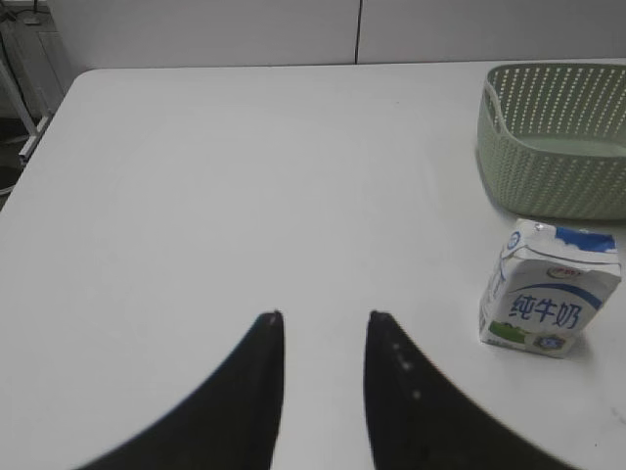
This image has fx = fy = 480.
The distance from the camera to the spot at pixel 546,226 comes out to 315 mm.
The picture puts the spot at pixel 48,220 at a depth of 446 mm.
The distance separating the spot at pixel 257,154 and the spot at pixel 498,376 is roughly 315 mm.
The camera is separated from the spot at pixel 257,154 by 519 mm.
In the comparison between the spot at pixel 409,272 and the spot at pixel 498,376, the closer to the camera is the spot at pixel 498,376.
